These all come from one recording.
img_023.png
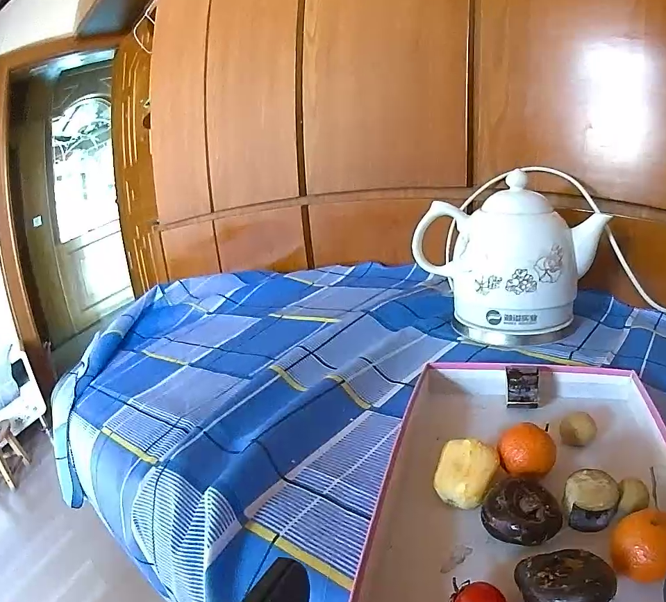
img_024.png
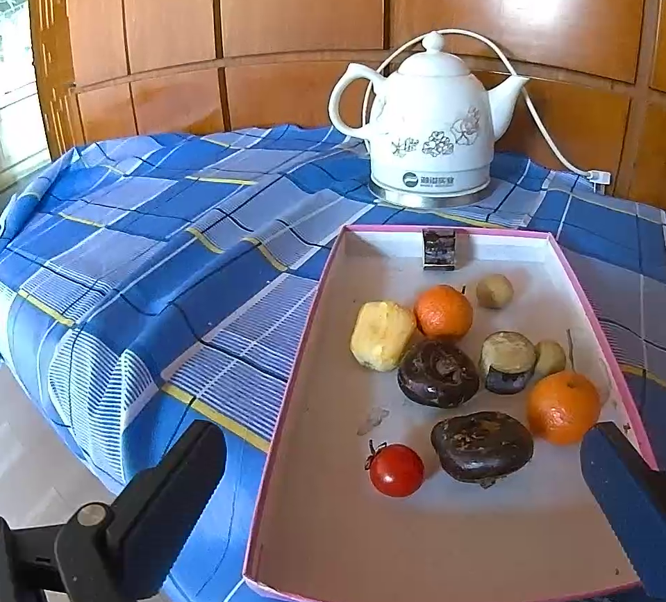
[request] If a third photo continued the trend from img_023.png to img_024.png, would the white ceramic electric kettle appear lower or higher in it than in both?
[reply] Higher.
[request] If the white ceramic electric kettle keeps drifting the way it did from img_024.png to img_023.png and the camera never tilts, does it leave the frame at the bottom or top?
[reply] Bottom.
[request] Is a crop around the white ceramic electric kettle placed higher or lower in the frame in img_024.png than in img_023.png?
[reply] Higher.
